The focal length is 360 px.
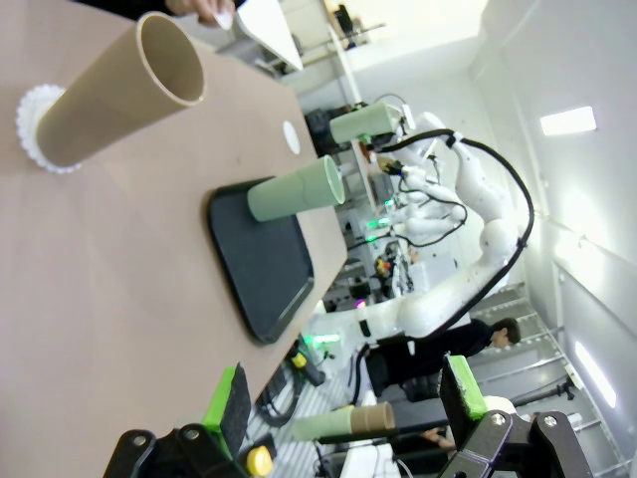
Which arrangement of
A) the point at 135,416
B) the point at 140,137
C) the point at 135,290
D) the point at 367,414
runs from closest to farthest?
the point at 135,416 < the point at 135,290 < the point at 140,137 < the point at 367,414

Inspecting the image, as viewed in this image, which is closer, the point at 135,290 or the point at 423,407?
the point at 135,290

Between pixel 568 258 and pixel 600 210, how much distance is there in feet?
3.27

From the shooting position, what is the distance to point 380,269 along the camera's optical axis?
98.38 inches

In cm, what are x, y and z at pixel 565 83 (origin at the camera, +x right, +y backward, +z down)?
(219.3, -245.1, -143.3)

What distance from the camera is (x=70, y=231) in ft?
0.93

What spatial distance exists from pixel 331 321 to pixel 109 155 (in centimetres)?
87.0

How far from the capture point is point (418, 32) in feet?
11.51

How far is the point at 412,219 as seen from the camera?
2535 millimetres

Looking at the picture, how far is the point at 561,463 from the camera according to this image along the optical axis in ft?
0.20

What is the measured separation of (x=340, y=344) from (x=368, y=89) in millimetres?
3949

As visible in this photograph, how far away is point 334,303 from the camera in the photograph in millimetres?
2802

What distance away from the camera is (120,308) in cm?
32.4

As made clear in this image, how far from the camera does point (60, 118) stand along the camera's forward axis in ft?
0.78

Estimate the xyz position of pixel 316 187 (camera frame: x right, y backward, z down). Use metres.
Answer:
(-0.004, -0.585, -0.093)

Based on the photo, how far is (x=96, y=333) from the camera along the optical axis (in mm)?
285

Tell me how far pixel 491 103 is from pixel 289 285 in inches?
183.66

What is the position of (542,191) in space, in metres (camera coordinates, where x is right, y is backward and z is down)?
(2.660, -3.699, -0.629)

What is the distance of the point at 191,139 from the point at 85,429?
16.74 inches

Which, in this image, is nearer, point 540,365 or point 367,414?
point 367,414

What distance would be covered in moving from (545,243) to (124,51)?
4.86 metres

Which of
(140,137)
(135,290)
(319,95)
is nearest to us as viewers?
(135,290)

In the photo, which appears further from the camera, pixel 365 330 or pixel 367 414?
pixel 365 330
